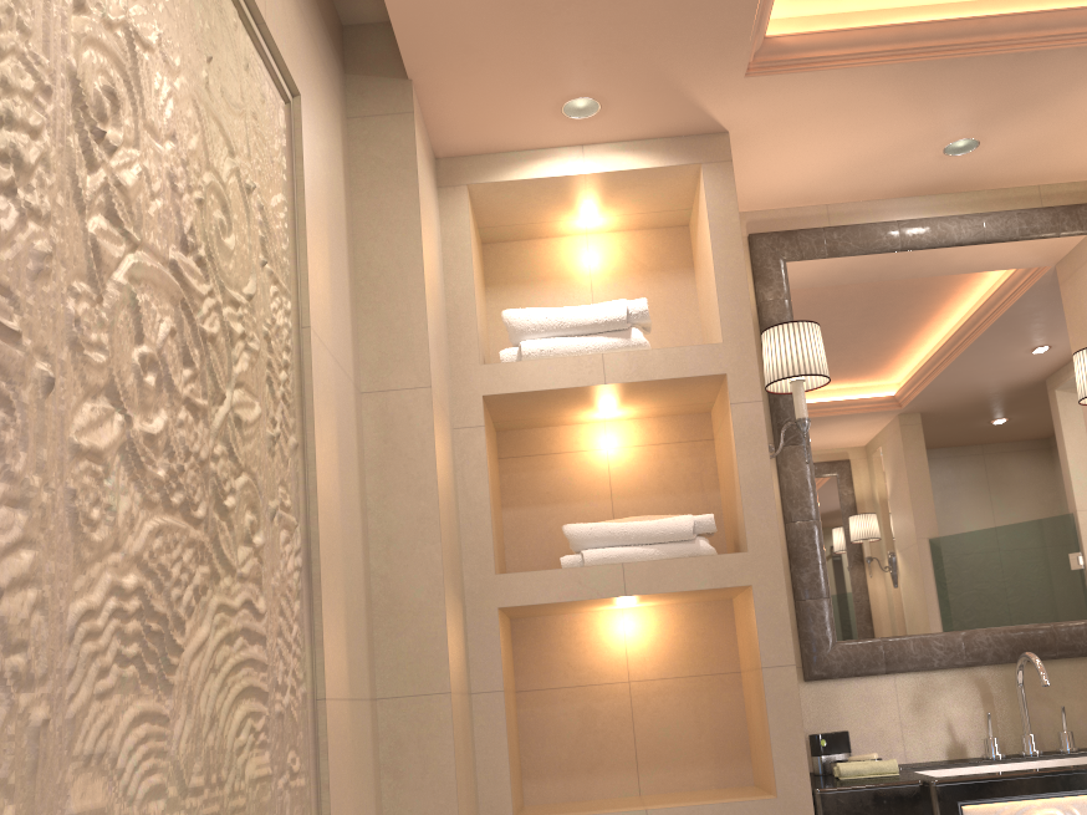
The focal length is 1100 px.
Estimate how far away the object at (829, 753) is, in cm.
292.1
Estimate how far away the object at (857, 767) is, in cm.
282.6
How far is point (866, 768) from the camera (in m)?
2.706
